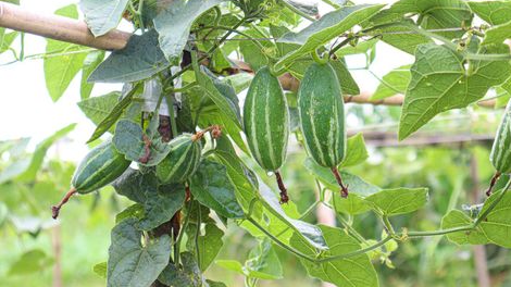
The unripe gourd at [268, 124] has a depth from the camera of 76.5 cm.
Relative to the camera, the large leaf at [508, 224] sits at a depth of 87.2 cm.
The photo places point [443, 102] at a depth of 82.4 cm.
